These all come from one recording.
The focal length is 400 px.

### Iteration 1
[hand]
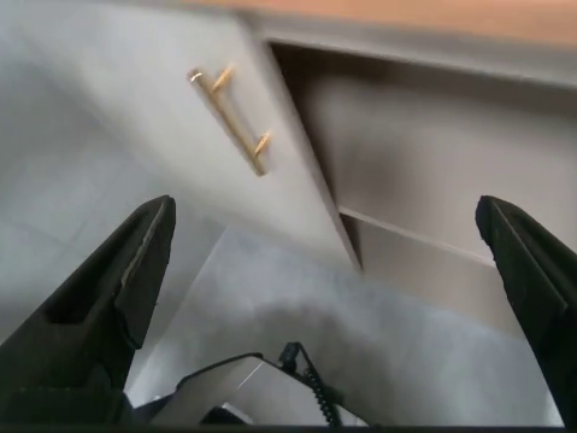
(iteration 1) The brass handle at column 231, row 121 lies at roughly 40.7 centimetres from the camera.
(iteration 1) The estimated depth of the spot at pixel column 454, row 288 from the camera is 69.0 centimetres.

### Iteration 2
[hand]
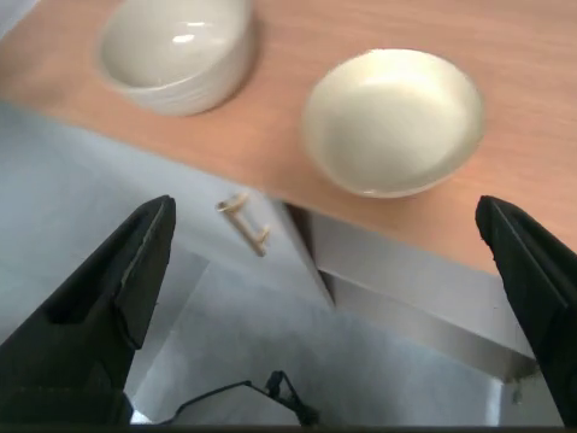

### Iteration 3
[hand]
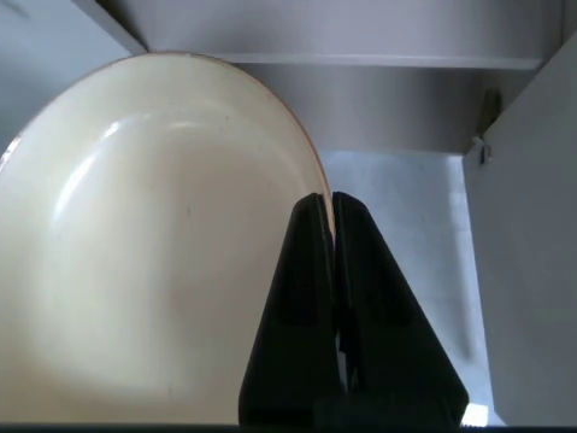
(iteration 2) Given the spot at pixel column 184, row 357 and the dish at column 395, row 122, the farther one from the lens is the spot at pixel column 184, row 357.
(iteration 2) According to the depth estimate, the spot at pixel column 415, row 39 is 34.5 centimetres from the camera.
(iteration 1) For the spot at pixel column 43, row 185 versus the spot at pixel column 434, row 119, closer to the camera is the spot at pixel column 434, row 119.
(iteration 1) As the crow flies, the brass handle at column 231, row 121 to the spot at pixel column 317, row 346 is 62.8 centimetres.
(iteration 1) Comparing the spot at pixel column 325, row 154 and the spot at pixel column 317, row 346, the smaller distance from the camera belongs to the spot at pixel column 325, row 154.
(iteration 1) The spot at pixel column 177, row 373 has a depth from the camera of 96.8 centimetres.
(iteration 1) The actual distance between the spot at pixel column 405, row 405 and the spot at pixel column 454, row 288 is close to 27.5 centimetres.
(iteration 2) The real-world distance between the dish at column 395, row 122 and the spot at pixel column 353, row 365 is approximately 78.4 centimetres.
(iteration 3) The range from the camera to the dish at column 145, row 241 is 19.5 centimetres.
